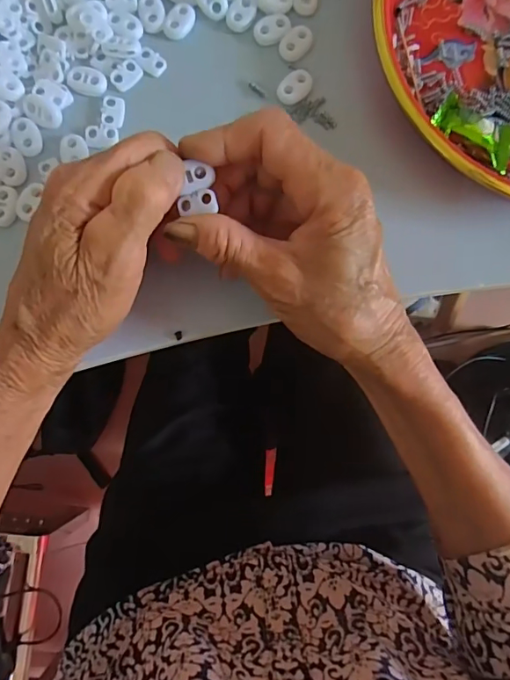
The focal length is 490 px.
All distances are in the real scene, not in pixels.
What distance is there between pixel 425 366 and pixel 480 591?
0.430 ft

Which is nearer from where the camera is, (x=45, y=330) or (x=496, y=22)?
(x=45, y=330)

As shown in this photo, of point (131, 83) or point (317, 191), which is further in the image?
point (131, 83)

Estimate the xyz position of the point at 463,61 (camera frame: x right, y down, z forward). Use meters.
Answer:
(0.120, -0.160, 0.284)

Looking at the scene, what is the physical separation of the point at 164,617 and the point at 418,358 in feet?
0.742

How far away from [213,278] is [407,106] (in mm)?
136

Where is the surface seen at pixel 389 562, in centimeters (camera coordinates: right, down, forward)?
(10.1, 16.8, 37.1)

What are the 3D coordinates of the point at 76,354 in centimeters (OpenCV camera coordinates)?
(-8.0, 0.7, 22.1)

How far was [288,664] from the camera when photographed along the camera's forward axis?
27.4 centimetres

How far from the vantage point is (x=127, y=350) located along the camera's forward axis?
271mm

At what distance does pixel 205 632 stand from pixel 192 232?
237 mm

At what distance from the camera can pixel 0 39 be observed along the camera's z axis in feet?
0.908

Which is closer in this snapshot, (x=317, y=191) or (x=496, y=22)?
(x=317, y=191)

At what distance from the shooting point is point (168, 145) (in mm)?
216

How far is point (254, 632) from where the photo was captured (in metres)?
0.310

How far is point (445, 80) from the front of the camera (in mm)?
282

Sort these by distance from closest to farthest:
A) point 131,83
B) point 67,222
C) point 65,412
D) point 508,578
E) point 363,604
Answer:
point 67,222 < point 508,578 < point 131,83 < point 363,604 < point 65,412

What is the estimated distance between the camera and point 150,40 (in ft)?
0.940

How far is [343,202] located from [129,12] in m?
0.189

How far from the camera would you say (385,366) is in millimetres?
226

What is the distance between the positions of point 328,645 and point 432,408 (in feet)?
0.552

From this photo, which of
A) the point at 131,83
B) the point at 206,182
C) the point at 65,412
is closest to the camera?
the point at 206,182

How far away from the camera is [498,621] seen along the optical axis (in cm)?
25.4
